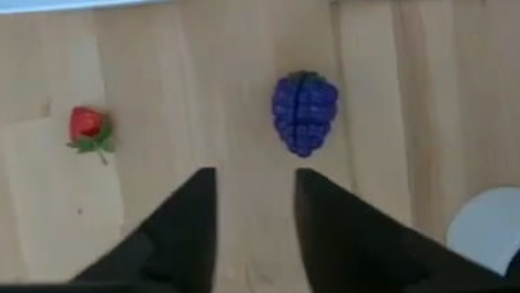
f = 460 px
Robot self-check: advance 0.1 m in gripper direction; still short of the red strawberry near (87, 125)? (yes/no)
yes
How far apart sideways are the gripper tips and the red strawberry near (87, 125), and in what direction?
left 0.112 m
